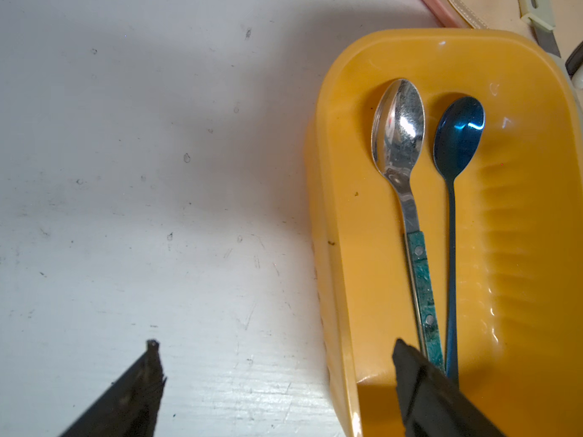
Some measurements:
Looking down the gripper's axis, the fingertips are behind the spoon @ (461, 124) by 5.5 in.
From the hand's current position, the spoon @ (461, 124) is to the right.
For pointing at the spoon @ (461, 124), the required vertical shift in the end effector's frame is up.
